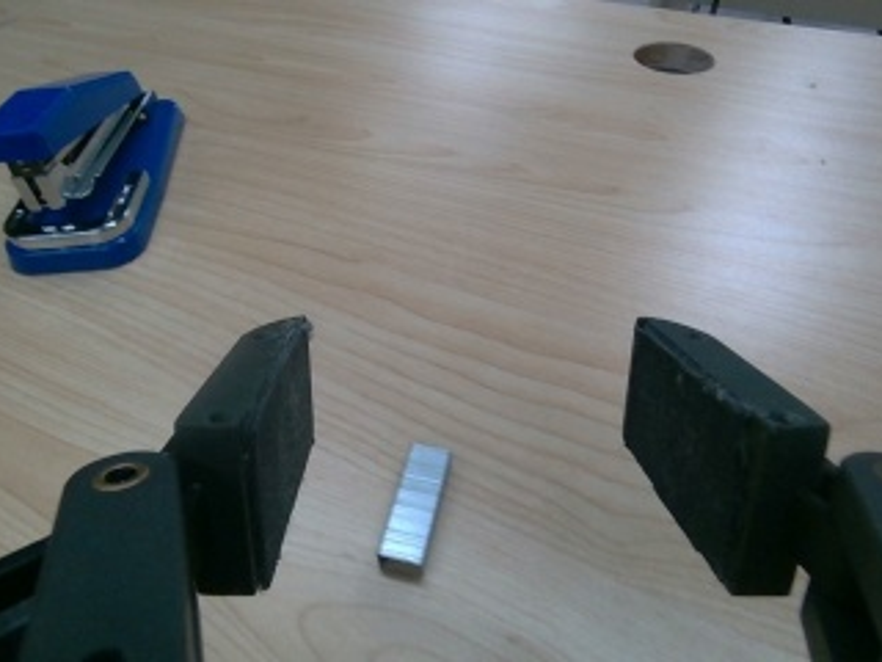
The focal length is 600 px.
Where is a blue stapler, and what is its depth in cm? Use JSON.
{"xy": [81, 133], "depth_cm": 25.1}
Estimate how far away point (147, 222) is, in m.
0.27
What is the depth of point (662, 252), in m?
0.25
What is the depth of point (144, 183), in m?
0.28
